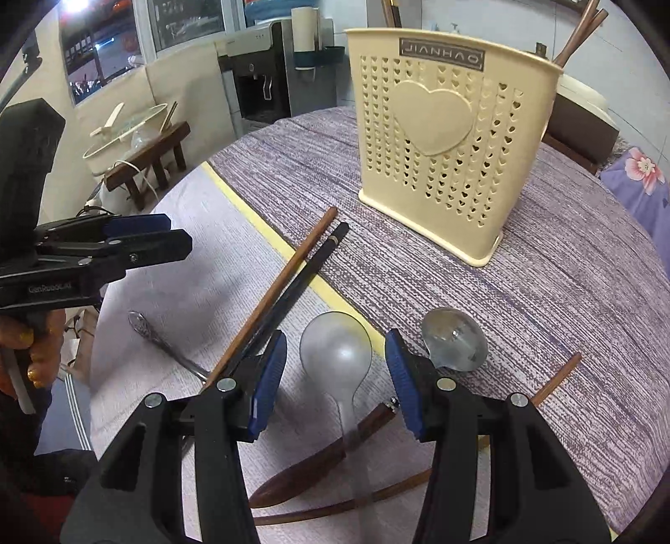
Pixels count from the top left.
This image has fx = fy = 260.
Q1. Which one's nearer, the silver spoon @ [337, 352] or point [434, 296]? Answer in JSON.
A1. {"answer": "silver spoon @ [337, 352]"}

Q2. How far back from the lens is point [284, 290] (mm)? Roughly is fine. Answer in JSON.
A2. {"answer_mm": 177}

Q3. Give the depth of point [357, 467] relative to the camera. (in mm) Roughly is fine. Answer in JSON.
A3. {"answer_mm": 104}

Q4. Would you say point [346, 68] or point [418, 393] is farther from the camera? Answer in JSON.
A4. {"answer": "point [346, 68]"}

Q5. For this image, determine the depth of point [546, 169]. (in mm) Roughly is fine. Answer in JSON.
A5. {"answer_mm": 278}

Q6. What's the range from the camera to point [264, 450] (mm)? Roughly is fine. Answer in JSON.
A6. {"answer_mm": 111}

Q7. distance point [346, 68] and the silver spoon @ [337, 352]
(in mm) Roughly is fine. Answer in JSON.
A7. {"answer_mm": 1023}

